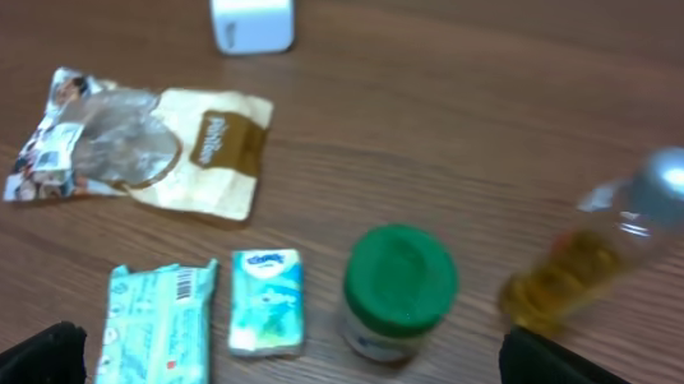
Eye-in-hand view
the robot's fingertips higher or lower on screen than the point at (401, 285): lower
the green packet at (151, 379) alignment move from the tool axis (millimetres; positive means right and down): (-99, +149)
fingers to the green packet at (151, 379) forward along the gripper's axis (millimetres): 121
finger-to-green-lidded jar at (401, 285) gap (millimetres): 158
